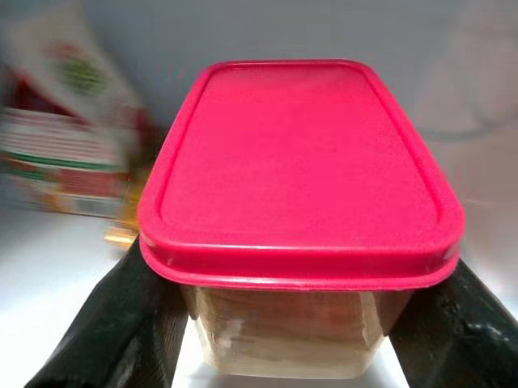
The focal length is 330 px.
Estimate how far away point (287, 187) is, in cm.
6.5
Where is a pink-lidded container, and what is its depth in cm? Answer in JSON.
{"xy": [299, 208], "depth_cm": 6.1}
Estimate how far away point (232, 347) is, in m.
0.081
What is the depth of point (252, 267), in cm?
5.6
